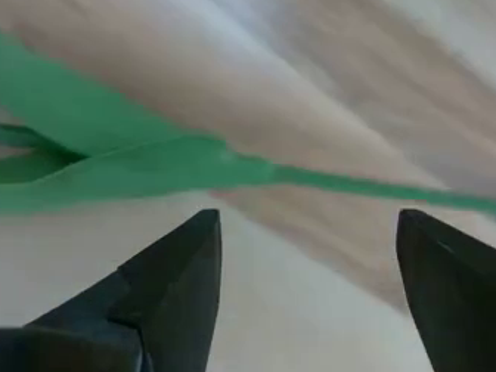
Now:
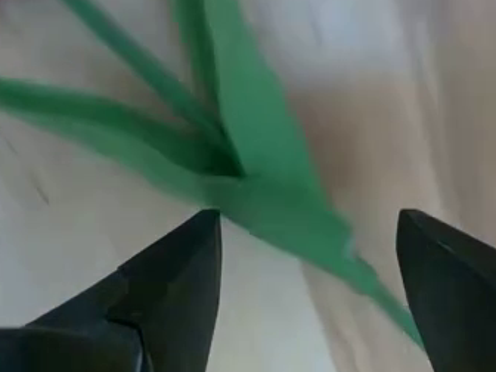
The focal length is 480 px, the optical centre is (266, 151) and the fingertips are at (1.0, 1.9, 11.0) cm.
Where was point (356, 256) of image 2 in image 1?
[236, 155]
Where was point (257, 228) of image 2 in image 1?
[130, 190]
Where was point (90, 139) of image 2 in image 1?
out of view
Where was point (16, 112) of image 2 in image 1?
out of view
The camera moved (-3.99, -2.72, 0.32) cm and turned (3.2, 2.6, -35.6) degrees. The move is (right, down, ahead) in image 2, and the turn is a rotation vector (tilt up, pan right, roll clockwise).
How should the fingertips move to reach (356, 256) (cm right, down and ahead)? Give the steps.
Same point in image 1: (236, 155)
Lens distortion: small
Without the rotation = (236, 155) rotated by (-3.2, -2.6, 35.6) degrees = (211, 155)
Parallax in x = 211 - 356 = -145 px
Pixels from centre = 211 - 266 = -55 px
Depth = (focal length * move right - pixels from centre * move ahead) / parallax = (480 * (-3.99) - (-55) * 0.32) / (-145) = (-1915.2 - (-17.6)) / (-145) = -1897.6 / (-145) = 13.1 cm
Right of the camera = (x - centre x) * depth / focal length = (356 - 266) * 13.1 / 480 = 2.5 cm
Down from the camera = (y - centre y) * depth / focal length = (256 - 151) * 13.1 / 480 = 2.9 cm
Offset = (right, down, depth) - fingertips = (2.5, 2.9, 13.1) - (1.0, 1.9, 11.0) = (1.5, 1.0, 2.1) cm
Would the fingertips close on that exact spot? no
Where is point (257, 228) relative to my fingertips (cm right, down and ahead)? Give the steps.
Same point in image 1: (130, 190)
Lens distortion: small
Without the rotation = (130, 190) rotated by (-3.2, -2.6, 35.6) degrees = (102, 121)
Parallax in x = 102 - 257 = -155 px
Pixels from centre = 102 - 266 = -164 px
Depth = (focal length * move right - pixels from centre * move ahead) / parallax = (480 * (-3.99) - (-164) * 0.32) / (-155) = (-1915.2 - (-52.48)) / (-155) = -1862.72 / (-155) = 12.0 cm
Right of the camera = (x - centre x) * depth / focal length = (257 - 266) * 12.0 / 480 = -0.2 cm
Down from the camera = (y - centre y) * depth / focal length = (228 - 151) * 12.0 / 480 = 1.9 cm
Offset = (right, down, depth) - fingertips = (-0.2, 1.9, 12.0) - (1.0, 1.9, 11.0) = (-1.2, 0.0, 1.0) cm
Would the fingertips close on that exact spot? maybe
